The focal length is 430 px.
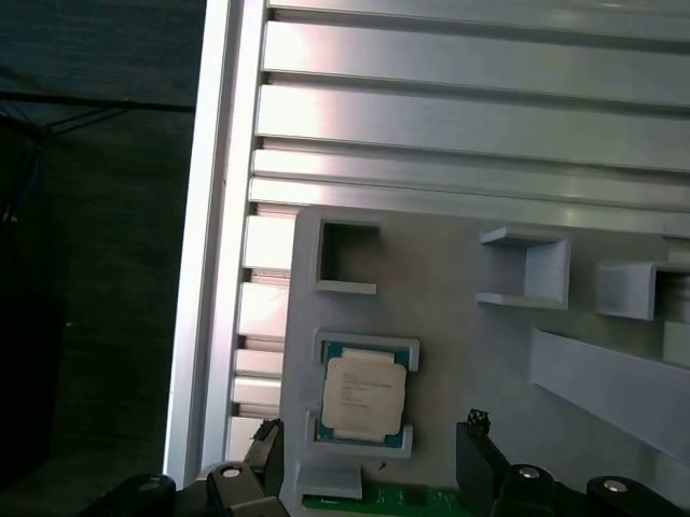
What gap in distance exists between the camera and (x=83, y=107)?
1.026 metres

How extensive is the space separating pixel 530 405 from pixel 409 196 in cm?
14.0

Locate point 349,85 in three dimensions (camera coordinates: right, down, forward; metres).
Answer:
(0.004, -0.109, 0.260)

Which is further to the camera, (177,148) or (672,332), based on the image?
(177,148)

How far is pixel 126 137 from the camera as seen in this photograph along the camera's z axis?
1.110 metres

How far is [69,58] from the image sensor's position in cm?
113.1

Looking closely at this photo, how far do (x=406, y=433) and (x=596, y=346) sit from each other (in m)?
0.105

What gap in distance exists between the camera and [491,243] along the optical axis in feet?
0.782

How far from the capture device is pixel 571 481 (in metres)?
0.243

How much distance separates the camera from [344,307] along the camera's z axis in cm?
24.6

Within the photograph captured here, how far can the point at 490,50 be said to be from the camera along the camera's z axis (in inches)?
10.05

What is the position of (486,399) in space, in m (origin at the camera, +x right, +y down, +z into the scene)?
(0.082, 0.077, 0.244)

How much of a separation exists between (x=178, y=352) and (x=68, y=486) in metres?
1.149

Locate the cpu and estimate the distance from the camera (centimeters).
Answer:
[366, 395], 22.9 centimeters

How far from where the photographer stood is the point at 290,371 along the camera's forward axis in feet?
0.804

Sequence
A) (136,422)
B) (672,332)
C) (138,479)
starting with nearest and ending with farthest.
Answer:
(138,479) < (672,332) < (136,422)

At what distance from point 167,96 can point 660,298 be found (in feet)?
3.884

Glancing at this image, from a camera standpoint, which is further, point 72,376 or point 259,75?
point 72,376
